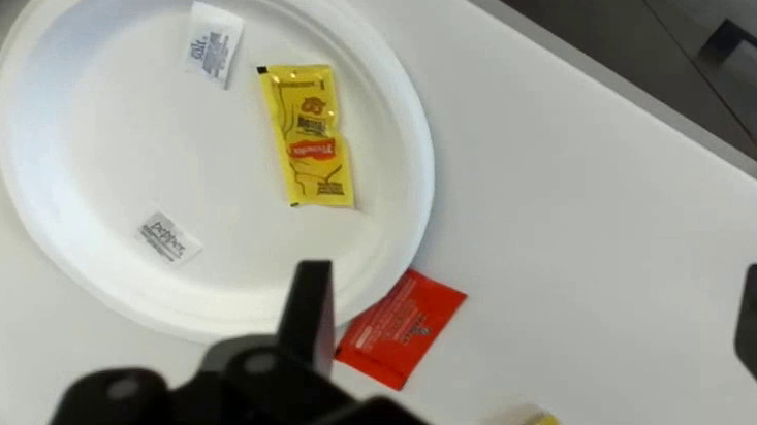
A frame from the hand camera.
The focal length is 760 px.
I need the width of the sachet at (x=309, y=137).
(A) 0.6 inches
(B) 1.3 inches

B

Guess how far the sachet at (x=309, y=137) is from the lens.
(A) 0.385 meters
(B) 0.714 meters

A

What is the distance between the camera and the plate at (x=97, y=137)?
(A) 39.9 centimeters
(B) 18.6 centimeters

A

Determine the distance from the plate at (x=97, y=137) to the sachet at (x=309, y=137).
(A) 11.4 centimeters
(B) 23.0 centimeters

A

